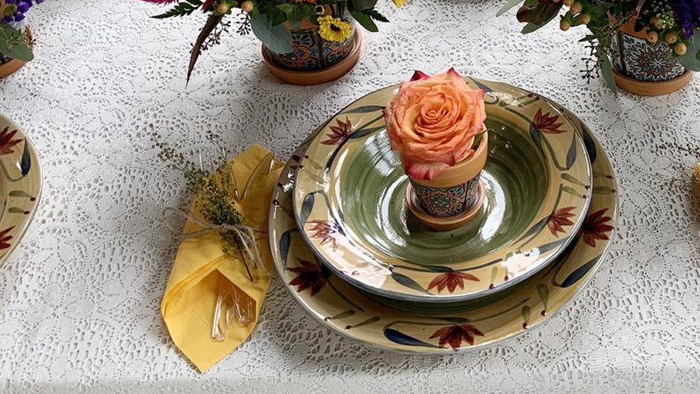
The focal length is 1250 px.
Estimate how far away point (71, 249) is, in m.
1.08
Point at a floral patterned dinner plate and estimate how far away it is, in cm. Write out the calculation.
Pixel: (443, 319)
Edges: (293, 294), (603, 259)
Span in the image = √((603 − 293)² + (294 − 259)²) = 312 px
True span ≈ 24.7 cm
Distance = focal length × true span ÷ span in the image = 1250 × 24.7 ÷ 312 = 99.0 cm
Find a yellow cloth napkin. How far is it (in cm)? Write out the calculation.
Pixel: (220, 265)
Edges: (187, 358), (263, 147)
Span in the image = √((263 − 187)² + (358 − 147)²) = 224 px
True span ≈ 18.3 cm
Distance = focal length × true span ÷ span in the image = 1250 × 18.3 ÷ 224 = 102.1 cm
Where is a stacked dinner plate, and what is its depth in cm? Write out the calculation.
Pixel: (456, 266)
Edges: (271, 250), (616, 204)
Span in the image = √((616 − 271)² + (250 − 204)²) = 348 px
True span ≈ 28.6 cm
Distance = focal length × true span ÷ span in the image = 1250 × 28.6 ÷ 348 = 102.7 cm
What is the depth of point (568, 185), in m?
1.04
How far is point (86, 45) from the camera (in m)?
1.29
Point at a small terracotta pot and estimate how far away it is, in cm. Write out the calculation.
Pixel: (450, 193)
Edges: (418, 220), (486, 162)
Span in the image = √((486 − 418)² + (220 − 162)²) = 89 px
True span ≈ 7.4 cm
Distance = focal length × true span ÷ span in the image = 1250 × 7.4 ÷ 89 = 103.9 cm
